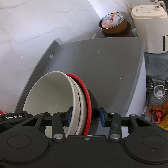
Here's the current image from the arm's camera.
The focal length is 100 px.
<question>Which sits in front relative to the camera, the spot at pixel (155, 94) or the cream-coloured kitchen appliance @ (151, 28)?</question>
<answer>It's the cream-coloured kitchen appliance @ (151, 28).</answer>
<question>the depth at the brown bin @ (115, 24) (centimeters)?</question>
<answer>Depth: 57.0 cm.</answer>
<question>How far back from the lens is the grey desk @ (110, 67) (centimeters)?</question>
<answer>The depth is 26.9 cm.</answer>
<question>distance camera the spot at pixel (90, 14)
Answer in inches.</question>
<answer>I'd say 28.6 in.</answer>
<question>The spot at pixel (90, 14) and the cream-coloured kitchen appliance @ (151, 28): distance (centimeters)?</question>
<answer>Estimated: 62.0 cm.</answer>
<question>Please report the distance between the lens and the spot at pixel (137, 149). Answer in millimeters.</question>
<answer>The spot at pixel (137, 149) sits about 39 mm away.</answer>
